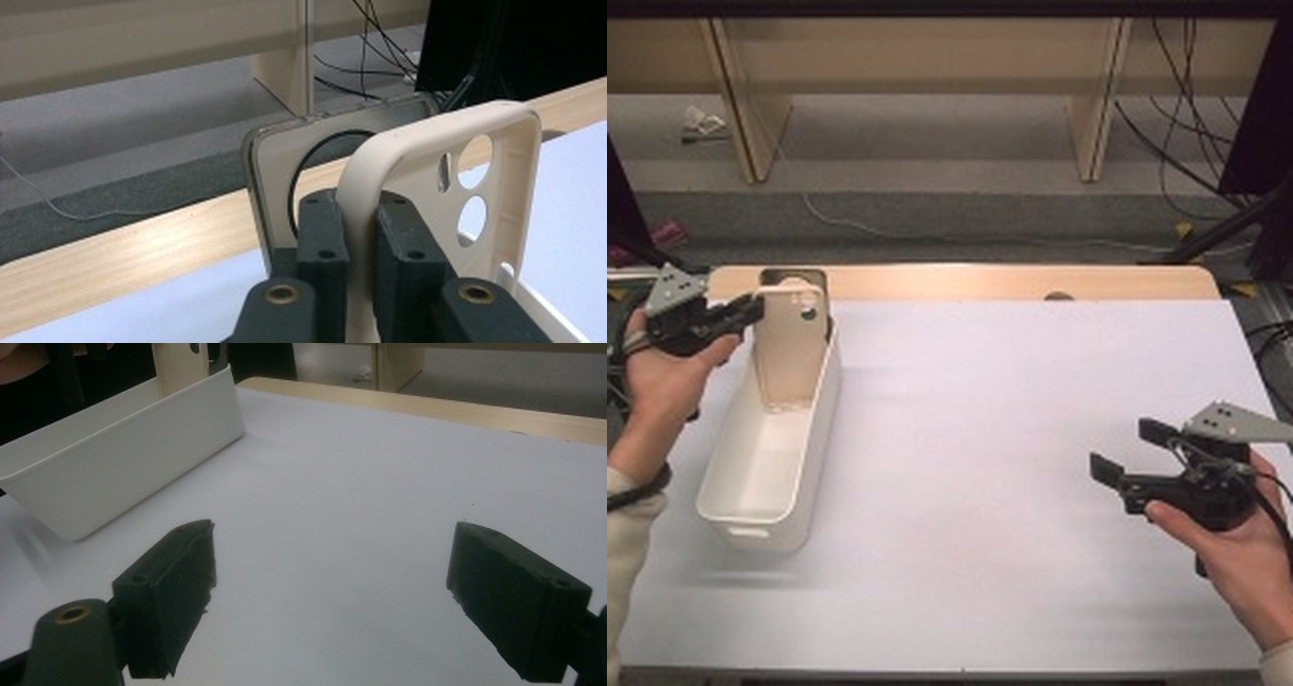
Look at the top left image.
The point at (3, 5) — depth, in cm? ~123.0 centimetres.
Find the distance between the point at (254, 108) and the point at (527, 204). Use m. ~1.885 metres.
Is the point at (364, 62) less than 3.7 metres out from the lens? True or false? True.
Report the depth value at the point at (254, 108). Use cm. ~201.7 centimetres.
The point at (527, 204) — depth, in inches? ~7.3 inches.
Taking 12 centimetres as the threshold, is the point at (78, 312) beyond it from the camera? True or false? True.
